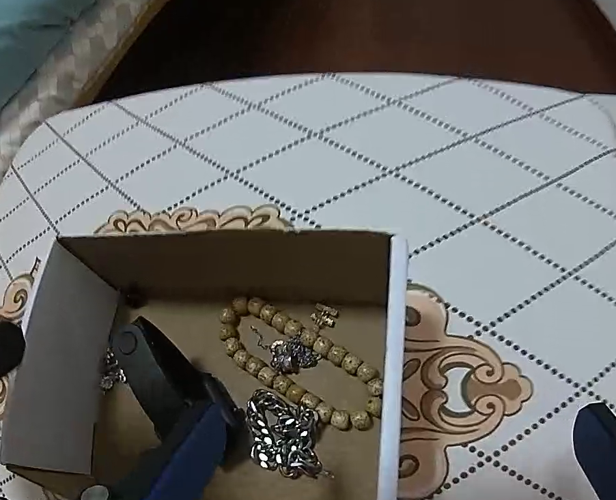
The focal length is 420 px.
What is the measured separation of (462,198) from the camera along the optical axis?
0.772 feet

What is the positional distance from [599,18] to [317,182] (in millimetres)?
1276

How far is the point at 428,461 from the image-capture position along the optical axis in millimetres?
170

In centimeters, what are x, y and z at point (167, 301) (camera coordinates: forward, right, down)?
(23.4, -8.2, 2.8)

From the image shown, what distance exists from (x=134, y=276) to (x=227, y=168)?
0.331ft

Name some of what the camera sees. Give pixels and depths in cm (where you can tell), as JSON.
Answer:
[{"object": "open cardboard box", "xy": [395, 368], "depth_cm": 12.9}, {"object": "silver chain", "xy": [281, 432]}, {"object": "wooden bead bracelet", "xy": [299, 355]}, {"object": "patterned table", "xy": [470, 151], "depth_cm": 25.1}, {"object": "gold clasp", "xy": [326, 314], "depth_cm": 21.2}]

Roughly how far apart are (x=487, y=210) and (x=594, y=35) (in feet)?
4.066

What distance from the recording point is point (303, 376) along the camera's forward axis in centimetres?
20.0

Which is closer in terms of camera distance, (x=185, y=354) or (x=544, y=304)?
(x=544, y=304)

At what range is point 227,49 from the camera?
1.113m

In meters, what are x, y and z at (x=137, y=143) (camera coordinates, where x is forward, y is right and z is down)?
(0.314, -0.140, -0.086)

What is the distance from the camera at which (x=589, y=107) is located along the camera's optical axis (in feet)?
0.844

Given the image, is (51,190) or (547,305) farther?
(51,190)

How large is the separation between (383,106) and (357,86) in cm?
3.0

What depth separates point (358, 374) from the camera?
0.626 ft

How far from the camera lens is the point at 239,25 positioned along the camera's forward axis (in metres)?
1.176

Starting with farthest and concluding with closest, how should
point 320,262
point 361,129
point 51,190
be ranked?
point 51,190
point 361,129
point 320,262

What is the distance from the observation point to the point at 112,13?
20.41 inches
